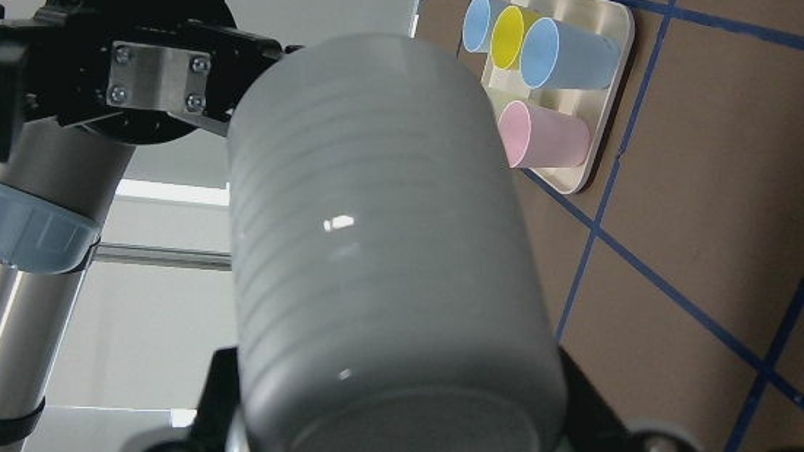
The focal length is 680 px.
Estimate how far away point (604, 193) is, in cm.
72.5
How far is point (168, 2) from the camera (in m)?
0.257
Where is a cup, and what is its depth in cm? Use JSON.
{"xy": [543, 136], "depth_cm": 72.9}
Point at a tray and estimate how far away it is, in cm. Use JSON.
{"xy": [604, 18], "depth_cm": 75.6}
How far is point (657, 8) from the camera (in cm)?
68.2
